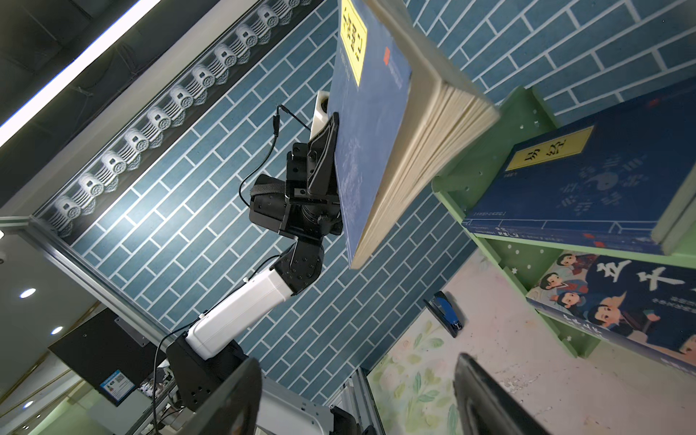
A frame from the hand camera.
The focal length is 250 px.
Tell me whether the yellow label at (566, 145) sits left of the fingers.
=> No
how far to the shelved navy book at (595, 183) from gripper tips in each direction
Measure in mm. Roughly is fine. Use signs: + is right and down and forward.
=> [+201, -27, +132]
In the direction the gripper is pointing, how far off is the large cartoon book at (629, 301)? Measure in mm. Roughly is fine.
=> 134
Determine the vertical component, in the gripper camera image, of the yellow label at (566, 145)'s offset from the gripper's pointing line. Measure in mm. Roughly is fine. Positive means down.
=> -44
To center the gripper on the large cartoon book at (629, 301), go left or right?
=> right
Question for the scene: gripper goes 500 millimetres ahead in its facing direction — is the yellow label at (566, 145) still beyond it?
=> No
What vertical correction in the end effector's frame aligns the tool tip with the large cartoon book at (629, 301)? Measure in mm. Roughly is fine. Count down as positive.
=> +93
